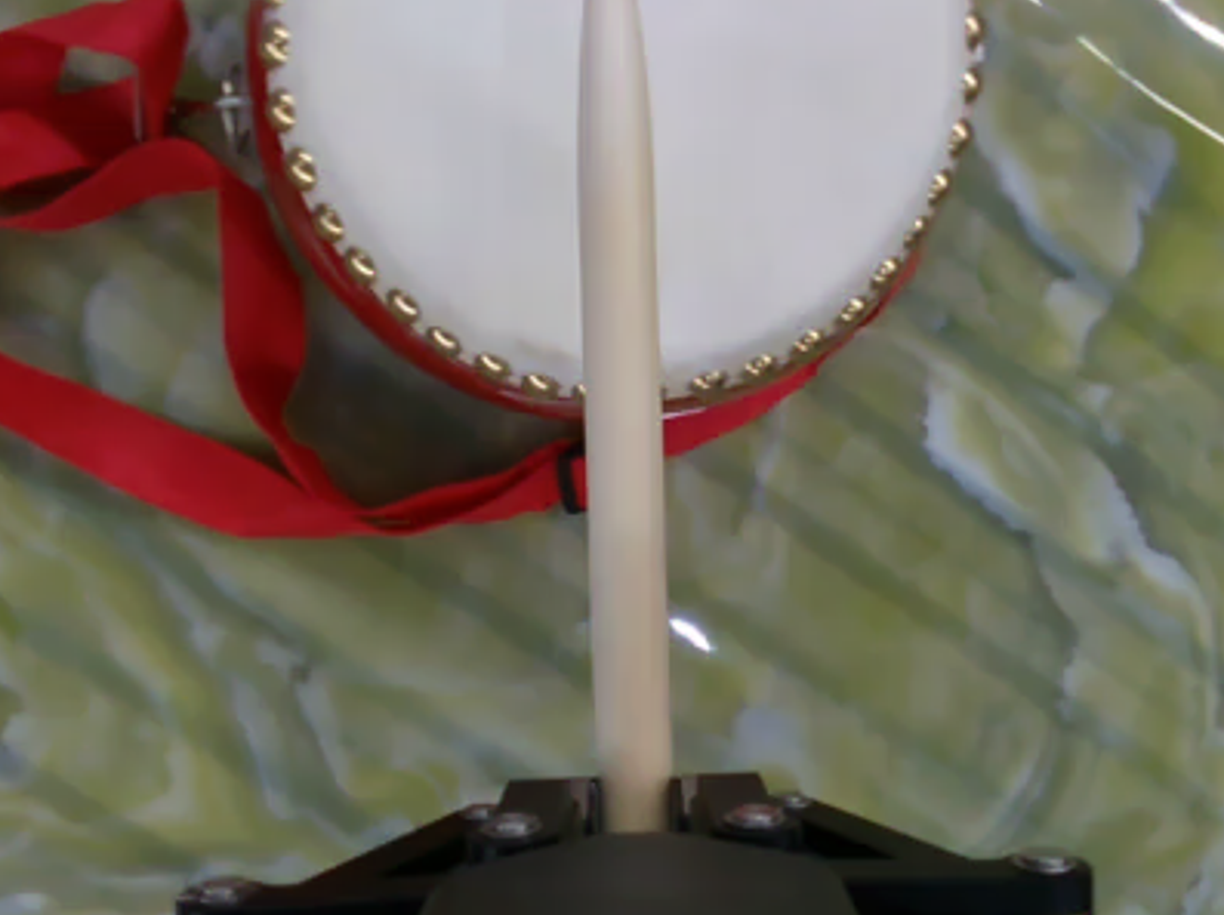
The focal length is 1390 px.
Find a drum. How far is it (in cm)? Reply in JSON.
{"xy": [812, 26], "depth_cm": 31.7}
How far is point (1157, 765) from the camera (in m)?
0.479
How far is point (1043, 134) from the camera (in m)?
0.445
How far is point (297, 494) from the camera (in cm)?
41.1
